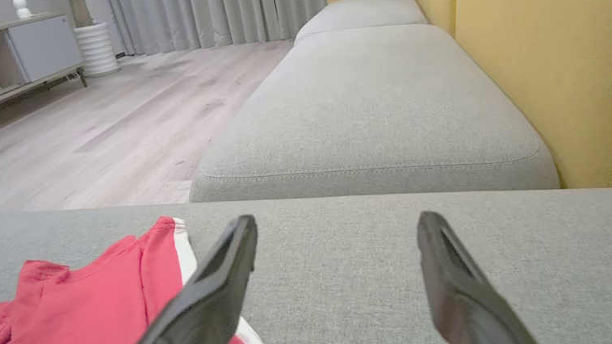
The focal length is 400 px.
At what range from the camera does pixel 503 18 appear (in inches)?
33.73

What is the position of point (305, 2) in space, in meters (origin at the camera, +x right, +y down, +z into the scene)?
(0.003, -1.465, 3.529)

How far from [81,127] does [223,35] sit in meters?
1.97

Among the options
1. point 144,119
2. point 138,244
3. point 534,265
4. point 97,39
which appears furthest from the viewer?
point 97,39

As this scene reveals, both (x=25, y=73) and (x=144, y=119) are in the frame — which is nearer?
(x=144, y=119)

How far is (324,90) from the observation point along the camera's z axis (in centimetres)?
80.7

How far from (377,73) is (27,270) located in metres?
0.74

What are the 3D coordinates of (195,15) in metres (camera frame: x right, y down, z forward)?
(-0.980, -1.395, 3.710)

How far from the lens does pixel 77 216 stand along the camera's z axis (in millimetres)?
482

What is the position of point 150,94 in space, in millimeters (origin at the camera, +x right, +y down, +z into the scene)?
(-939, -465, 2510)

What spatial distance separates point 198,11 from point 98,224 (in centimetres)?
363.3

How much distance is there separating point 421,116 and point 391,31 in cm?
82.2

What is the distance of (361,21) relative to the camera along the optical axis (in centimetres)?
171.8

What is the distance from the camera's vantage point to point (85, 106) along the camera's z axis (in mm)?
2502

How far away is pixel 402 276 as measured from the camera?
293 millimetres

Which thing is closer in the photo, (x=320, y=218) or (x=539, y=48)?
(x=320, y=218)

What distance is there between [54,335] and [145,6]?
13.157 ft

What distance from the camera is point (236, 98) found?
7.140 feet

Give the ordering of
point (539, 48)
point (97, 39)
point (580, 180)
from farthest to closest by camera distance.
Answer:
point (97, 39), point (539, 48), point (580, 180)

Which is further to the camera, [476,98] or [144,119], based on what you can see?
[144,119]

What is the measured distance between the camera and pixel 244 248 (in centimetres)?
9.8

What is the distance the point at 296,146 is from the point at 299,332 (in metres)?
0.39

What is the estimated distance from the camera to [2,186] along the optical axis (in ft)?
5.22
